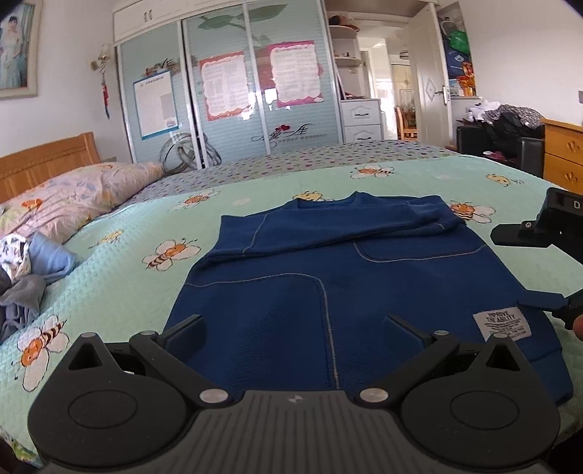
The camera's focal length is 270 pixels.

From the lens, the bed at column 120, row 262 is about 0.489 metres away.
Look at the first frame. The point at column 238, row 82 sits 2.101 metres from the camera.
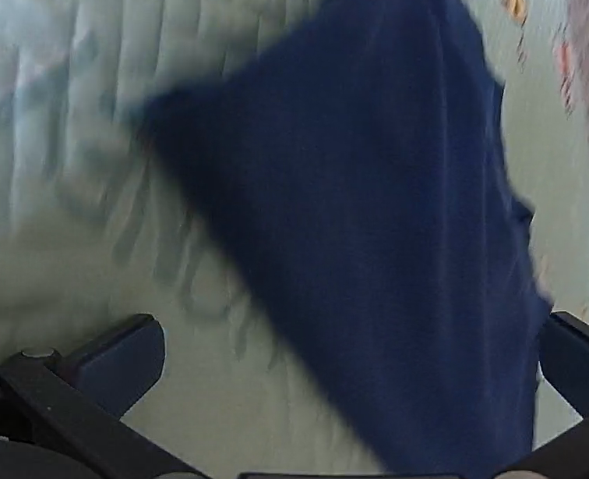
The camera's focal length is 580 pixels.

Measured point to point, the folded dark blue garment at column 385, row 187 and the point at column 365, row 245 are 0.028 metres apart.
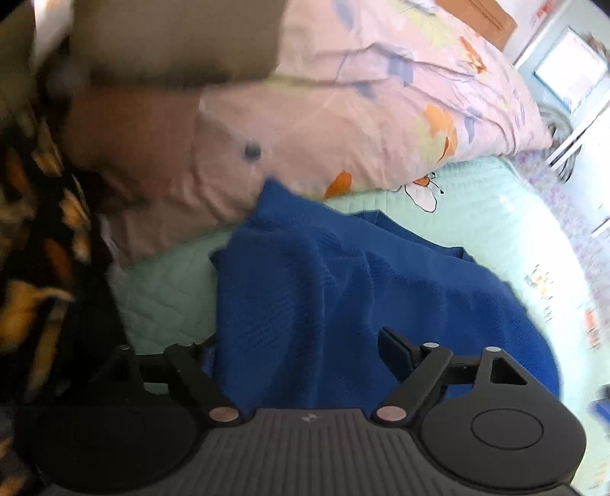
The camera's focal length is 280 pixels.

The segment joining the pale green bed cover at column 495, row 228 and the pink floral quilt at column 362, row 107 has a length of 0.400 metres.
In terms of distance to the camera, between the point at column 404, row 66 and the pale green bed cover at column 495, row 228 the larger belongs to the pale green bed cover at column 495, row 228.
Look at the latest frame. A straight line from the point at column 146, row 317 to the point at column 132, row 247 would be 0.069 metres long.
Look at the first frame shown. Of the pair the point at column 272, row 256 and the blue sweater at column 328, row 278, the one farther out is the point at column 272, row 256.
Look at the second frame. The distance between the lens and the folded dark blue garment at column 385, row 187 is 0.225 metres.
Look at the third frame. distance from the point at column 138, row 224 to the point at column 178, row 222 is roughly 0.040 metres
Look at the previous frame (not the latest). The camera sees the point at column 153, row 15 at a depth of 0.137 metres.
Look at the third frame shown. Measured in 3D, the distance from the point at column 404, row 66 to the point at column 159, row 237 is 0.368 metres.
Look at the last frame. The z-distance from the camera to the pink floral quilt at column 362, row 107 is 0.270 metres.
